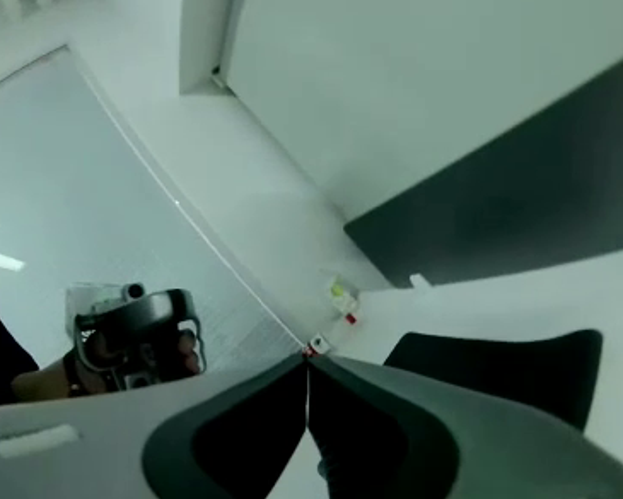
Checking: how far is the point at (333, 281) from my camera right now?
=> It's roughly 0.844 metres from the lens.
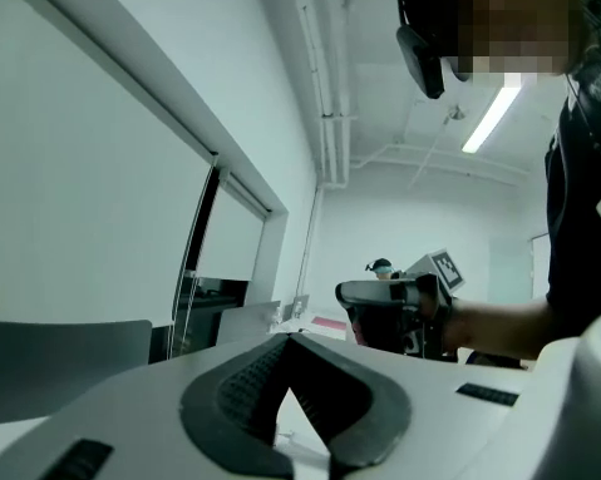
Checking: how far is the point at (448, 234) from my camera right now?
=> It's roughly 2.538 metres from the lens.
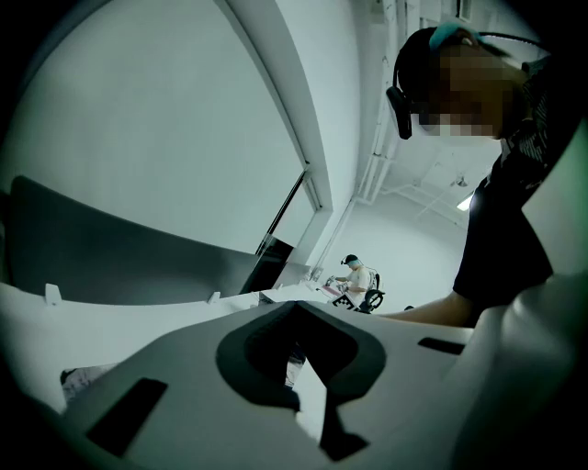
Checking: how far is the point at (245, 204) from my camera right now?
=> It's roughly 0.688 metres from the lens.
